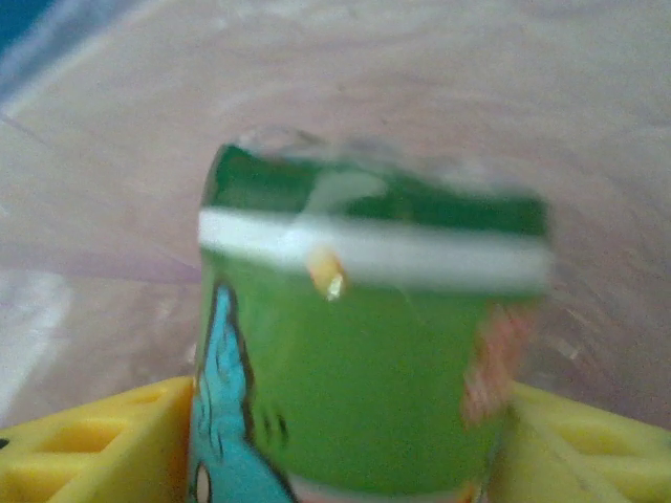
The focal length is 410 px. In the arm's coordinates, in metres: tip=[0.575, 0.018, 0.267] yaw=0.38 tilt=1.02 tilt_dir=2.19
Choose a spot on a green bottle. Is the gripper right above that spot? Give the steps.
Green bottle: pixel (367, 367)
Spot straight below the gripper: (339, 398)
Gap right in the picture: about 0.017 m
Gap up in the picture: about -0.003 m
Picture right, in the arm's axes = (cos(yaw), sin(yaw)) = (cos(0.38), sin(0.38)) = (0.929, 0.371)
Picture up, in the arm's axes = (-sin(yaw), cos(yaw)) = (-0.371, 0.929)
Move = gap right * picture right + gap up * picture up = 0.017 * (0.929, 0.371) + (-0.003) * (-0.371, 0.929) = (0.017, 0.004) m
Goal = tip + move = (0.575, 0.018) + (0.017, 0.004) = (0.592, 0.022) m
Length of the move = sqrt(0.017^2 + 0.004^2) = 0.017 m
Lined up (within 0.02 m)? 0.017 < 0.02, so yes
